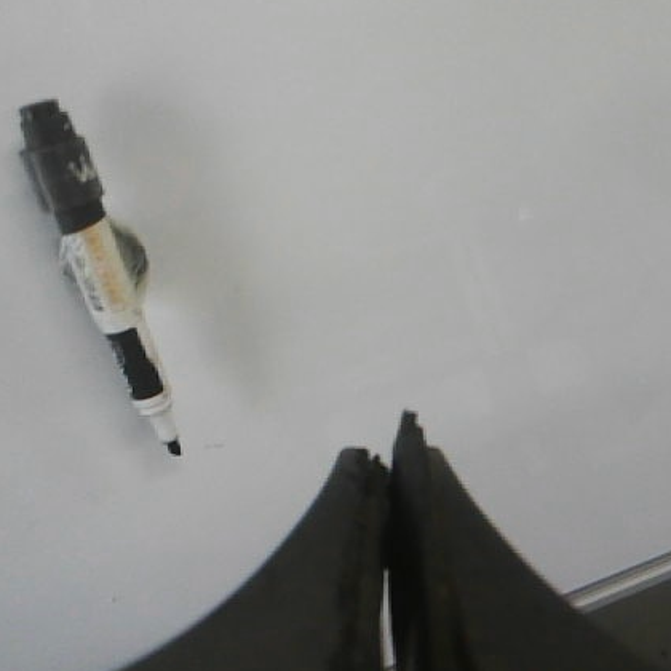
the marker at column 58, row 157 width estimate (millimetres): 18
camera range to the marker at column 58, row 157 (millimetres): 263
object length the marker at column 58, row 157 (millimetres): 140
